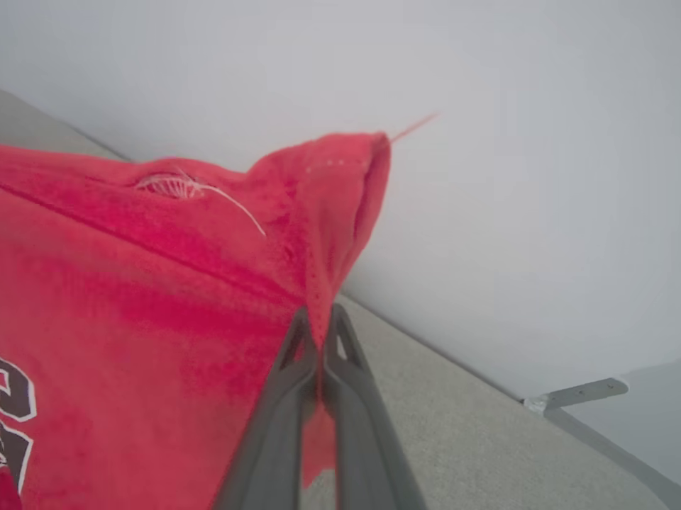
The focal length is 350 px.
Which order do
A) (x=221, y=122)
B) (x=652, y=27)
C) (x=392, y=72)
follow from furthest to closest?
(x=221, y=122)
(x=392, y=72)
(x=652, y=27)

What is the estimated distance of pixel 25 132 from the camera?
43.1 cm

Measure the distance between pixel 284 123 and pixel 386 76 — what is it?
128 mm

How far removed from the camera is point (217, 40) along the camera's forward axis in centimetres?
33.5

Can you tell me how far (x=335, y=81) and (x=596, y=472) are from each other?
45.3 centimetres

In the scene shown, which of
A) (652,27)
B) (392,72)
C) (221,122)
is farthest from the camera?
(221,122)

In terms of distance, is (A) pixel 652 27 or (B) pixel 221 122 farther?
(B) pixel 221 122

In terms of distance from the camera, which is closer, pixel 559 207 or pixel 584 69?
pixel 584 69

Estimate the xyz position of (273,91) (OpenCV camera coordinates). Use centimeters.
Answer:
(-7.0, -17.1, 35.8)

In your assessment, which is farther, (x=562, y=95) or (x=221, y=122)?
(x=221, y=122)

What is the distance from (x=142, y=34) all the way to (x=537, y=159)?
0.424 meters

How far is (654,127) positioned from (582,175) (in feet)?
0.196

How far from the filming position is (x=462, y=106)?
12.11 inches

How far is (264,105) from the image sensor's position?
376 mm

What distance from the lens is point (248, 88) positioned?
0.366m

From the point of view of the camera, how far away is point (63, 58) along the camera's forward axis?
420 millimetres

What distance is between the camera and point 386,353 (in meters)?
0.344

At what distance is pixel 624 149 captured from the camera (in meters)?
0.292

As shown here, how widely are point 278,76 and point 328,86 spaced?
54mm

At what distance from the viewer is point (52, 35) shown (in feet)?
1.309

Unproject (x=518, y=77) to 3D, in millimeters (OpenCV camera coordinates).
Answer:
(138, -138, 276)

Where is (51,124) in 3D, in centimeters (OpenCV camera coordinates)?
(-41.6, -19.0, 45.8)

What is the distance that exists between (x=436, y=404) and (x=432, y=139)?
9.88 inches
